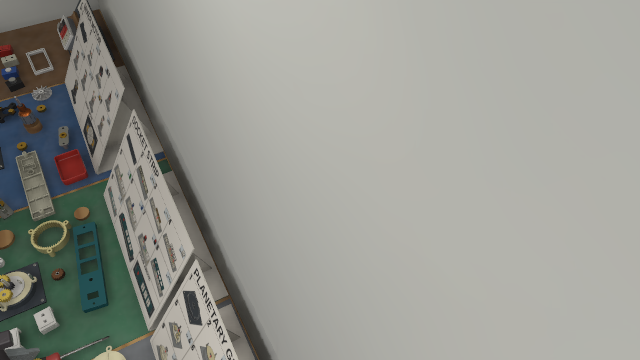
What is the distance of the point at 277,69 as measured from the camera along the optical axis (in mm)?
256

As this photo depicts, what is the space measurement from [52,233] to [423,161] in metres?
1.300

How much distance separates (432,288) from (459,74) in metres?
0.093

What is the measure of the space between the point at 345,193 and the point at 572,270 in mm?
128

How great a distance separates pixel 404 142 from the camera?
6.51 inches

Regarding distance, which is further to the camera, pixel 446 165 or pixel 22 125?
pixel 22 125

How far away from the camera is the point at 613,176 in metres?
0.097

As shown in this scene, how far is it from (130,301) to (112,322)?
0.059 m

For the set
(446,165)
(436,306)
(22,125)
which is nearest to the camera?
(446,165)

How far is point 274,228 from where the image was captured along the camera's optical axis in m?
0.418

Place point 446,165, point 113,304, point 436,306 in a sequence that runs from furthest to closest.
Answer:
point 113,304, point 436,306, point 446,165

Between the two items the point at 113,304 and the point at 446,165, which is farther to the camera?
the point at 113,304

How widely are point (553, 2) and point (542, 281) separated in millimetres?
71

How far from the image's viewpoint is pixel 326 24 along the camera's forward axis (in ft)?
0.609

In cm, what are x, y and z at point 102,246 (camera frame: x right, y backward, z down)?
(-55.0, -121.7, 16.8)

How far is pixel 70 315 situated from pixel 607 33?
49.02 inches

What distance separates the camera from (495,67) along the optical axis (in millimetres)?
114

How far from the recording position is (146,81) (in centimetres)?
111.7

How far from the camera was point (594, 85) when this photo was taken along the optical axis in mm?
93

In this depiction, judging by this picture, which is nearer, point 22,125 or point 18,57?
point 22,125

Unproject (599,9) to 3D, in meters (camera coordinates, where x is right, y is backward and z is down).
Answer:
(0.050, -0.087, -0.031)

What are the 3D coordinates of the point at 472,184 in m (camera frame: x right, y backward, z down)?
(0.044, -0.140, 0.001)

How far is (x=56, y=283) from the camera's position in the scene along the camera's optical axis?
1.152 metres
